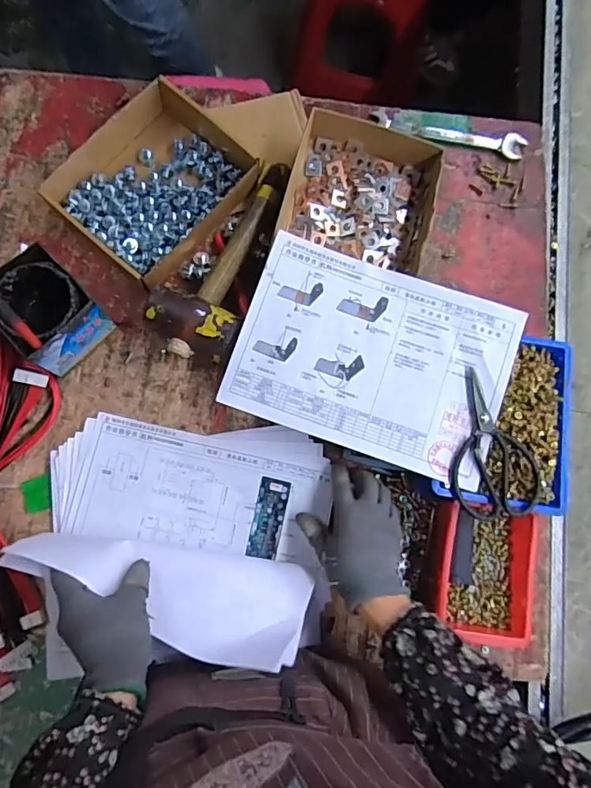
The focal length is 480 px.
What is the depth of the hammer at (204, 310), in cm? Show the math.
Edge pixels: (275, 163), (208, 363)
Actual size across the line of sight ≈ 26.4 cm
Apparent size = sqrt((275 - 208)^2 + (363 - 163)^2) = 211 px
Depth = focal length * actual size / apparent size = 480 * 26.4 / 211 = 60.1 cm
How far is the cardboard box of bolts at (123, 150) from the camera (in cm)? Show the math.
Edge pixels: (216, 121), (94, 245)
Actual size across the line of sight ≈ 22.3 cm
Apparent size = sqrt((216 - 94)^2 + (245 - 121)^2) = 174 px
Depth = focal length * actual size / apparent size = 480 * 22.3 / 174 = 61.5 cm
